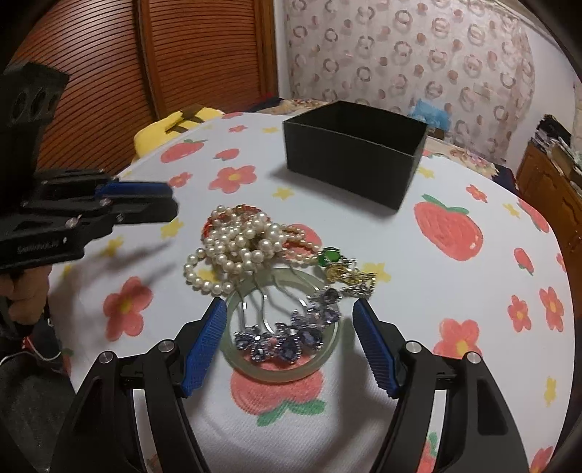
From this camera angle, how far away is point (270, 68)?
1.06m

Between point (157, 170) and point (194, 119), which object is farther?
point (194, 119)

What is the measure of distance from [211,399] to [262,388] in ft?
0.10

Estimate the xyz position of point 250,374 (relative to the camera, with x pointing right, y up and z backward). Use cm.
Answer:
(-2.1, -7.0, -10.6)

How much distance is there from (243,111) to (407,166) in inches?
47.10

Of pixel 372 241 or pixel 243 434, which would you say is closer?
pixel 243 434

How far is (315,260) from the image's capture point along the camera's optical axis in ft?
0.51

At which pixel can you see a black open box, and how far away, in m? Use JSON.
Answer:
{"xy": [352, 149], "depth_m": 0.171}

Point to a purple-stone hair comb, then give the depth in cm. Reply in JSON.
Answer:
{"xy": [291, 334], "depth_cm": 10.9}

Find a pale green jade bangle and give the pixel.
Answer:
(281, 374)

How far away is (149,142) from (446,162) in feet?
2.29

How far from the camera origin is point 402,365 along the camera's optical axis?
6.6 centimetres

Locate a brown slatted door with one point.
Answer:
[174,65]

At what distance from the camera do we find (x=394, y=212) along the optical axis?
0.606 ft

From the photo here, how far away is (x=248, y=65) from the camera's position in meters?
0.94

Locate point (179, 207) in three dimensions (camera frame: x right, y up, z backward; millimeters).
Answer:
(-113, 38, -208)

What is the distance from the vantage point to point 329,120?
0.837 ft

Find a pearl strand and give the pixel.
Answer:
(236,246)

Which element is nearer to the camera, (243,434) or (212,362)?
(243,434)

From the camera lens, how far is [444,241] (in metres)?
0.16

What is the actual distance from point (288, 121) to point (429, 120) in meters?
1.88

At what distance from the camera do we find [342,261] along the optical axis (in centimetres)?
14.5
